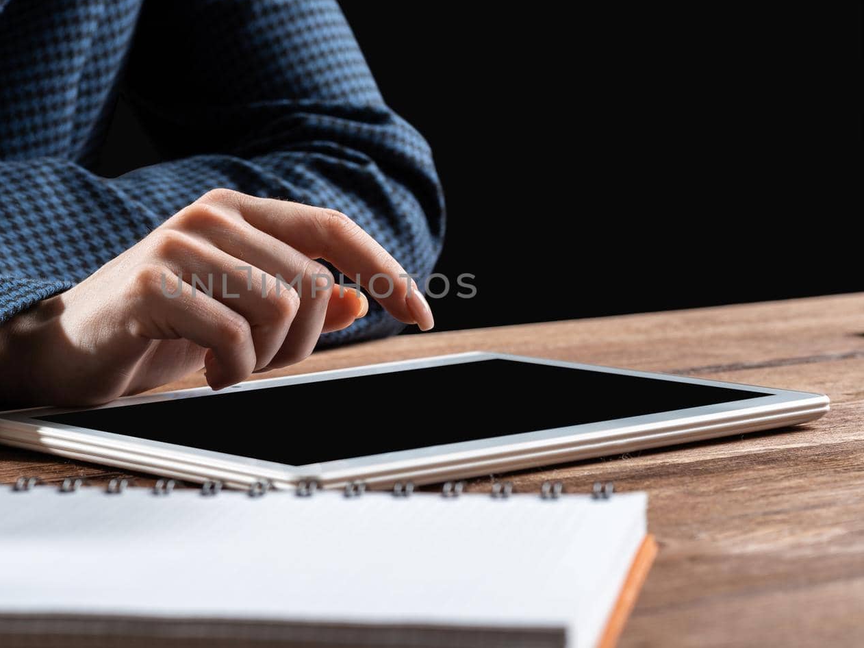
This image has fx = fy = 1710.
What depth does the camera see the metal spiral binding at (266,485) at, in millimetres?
I'd estimate 468 millimetres.
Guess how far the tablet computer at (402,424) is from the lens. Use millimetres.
559 millimetres, roughly.
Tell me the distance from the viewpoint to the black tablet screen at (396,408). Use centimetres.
Depth: 58.9 centimetres.
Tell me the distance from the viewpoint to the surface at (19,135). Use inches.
Depth: 34.7 inches.
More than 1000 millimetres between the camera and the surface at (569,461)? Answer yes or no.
No
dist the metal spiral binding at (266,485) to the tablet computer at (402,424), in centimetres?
My estimate is 10.1 centimetres.
